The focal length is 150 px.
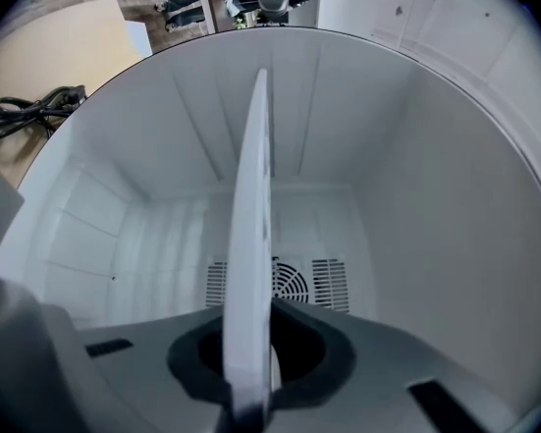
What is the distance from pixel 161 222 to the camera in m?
0.218

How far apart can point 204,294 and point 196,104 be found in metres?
0.227

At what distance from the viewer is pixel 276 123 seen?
5.76 inches

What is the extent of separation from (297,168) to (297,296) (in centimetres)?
17.3

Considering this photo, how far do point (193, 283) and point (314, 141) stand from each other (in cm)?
24.6

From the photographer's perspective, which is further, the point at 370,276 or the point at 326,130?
the point at 370,276

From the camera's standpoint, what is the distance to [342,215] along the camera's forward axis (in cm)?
22.2

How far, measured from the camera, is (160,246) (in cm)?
20.3

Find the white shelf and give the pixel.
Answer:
(252, 215)

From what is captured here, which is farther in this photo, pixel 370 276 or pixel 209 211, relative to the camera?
pixel 209 211

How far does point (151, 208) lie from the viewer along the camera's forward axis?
0.227 metres

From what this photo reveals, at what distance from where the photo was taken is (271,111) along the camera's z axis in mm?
135

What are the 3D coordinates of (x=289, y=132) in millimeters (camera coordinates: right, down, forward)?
(21, -96, 156)

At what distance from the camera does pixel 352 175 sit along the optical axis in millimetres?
214

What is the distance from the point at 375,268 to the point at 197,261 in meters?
0.250

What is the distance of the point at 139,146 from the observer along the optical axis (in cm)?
14.5

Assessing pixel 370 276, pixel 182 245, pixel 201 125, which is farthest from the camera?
pixel 182 245

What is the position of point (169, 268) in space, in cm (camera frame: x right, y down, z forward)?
(-15.3, 7.8, 19.1)
